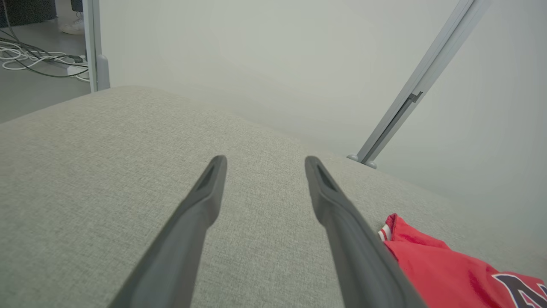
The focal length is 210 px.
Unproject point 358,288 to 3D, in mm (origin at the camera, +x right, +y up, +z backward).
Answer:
(23, -38, -55)

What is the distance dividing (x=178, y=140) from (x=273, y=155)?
144 millimetres

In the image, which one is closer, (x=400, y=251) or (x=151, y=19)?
(x=400, y=251)

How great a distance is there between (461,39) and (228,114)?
2.045ft

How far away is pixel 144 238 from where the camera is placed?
0.574ft

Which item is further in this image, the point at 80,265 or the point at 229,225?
the point at 229,225

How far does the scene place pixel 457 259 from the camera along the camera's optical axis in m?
0.22

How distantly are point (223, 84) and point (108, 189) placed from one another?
0.56m

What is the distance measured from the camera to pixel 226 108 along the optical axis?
2.455ft

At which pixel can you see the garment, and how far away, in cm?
[445,273], 20.0 cm

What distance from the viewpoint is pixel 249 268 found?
7.20 inches

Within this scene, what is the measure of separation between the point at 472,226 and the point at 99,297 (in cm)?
53.4

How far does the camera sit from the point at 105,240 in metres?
0.16

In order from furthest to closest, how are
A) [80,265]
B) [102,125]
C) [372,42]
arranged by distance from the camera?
[372,42] > [102,125] > [80,265]

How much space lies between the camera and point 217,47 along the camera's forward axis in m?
0.65

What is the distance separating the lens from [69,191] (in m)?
0.19

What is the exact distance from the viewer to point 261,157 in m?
0.33

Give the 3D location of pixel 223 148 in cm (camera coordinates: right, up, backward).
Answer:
(-7.4, -0.1, -31.4)
